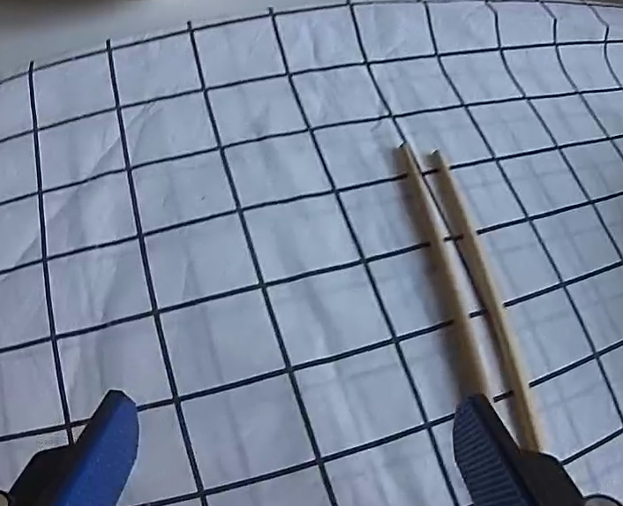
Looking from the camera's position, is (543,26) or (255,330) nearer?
(255,330)

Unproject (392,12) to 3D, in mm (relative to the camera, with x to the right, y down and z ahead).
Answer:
(49, -144, 300)

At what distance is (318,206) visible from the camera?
0.26m

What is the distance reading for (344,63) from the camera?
296mm

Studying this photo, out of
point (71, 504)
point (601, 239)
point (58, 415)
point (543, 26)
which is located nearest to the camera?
point (71, 504)

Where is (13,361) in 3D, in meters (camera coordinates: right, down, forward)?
(-0.128, 0.047, 0.205)

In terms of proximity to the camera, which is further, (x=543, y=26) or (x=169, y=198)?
(x=543, y=26)

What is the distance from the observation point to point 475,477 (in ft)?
0.34

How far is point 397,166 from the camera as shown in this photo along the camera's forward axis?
0.887ft

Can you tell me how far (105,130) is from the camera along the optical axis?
262 mm

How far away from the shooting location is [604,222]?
0.884 ft

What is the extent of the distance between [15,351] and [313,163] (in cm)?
16.7

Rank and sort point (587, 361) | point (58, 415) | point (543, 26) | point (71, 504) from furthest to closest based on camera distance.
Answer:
point (543, 26) > point (587, 361) > point (58, 415) > point (71, 504)

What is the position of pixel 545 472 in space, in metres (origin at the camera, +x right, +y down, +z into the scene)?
(0.042, 0.039, 0.085)

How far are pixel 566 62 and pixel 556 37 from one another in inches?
0.72

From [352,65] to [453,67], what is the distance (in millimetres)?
64

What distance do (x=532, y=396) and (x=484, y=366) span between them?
2.6 centimetres

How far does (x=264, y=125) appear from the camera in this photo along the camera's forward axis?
0.27 m

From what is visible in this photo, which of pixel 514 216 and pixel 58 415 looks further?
pixel 514 216

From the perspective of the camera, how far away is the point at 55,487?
7.9 cm

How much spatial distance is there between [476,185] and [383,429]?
13.5 cm

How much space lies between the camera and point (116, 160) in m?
0.26

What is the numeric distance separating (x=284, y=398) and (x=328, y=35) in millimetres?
203
